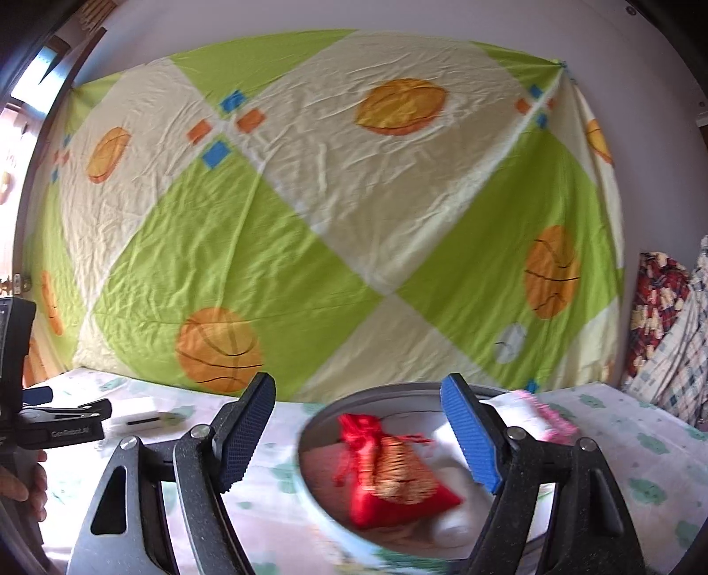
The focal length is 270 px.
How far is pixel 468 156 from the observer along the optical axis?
1.123 ft

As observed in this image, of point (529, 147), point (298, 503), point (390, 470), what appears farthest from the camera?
point (529, 147)

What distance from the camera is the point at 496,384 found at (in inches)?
15.76

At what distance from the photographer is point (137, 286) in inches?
13.05

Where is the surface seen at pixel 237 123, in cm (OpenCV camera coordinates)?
(-17.9, -27.1, 31.2)

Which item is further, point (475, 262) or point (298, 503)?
point (475, 262)

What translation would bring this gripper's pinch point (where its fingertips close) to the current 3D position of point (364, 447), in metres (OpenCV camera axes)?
(0.005, 0.075, 0.061)

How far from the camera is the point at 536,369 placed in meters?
0.398

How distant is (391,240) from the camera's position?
1.153 feet

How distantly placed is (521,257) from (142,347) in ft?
2.127

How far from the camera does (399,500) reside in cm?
14.0

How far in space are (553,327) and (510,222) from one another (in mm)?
200

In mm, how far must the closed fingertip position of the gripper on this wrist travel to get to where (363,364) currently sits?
272

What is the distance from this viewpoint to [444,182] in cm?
34.6

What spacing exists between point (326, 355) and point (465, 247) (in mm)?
256

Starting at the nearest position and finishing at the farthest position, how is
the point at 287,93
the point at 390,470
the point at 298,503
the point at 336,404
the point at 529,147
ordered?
1. the point at 390,470
2. the point at 298,503
3. the point at 336,404
4. the point at 287,93
5. the point at 529,147

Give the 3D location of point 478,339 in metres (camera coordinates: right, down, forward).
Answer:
(0.190, 0.056, 0.395)

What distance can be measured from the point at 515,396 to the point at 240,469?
0.254 m

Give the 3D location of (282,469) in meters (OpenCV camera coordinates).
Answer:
(-0.080, 0.175, 0.243)

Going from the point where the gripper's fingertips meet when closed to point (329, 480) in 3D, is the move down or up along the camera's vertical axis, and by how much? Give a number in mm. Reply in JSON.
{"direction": "down", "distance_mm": 97}

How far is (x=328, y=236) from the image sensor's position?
0.341 meters

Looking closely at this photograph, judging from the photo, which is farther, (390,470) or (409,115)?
(409,115)

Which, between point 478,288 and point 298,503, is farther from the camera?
point 478,288

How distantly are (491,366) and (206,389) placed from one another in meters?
0.470

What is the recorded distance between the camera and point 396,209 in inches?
13.62

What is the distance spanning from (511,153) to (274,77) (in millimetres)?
398

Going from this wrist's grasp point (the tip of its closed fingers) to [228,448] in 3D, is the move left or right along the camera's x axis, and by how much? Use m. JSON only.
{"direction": "left", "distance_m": 0.040}
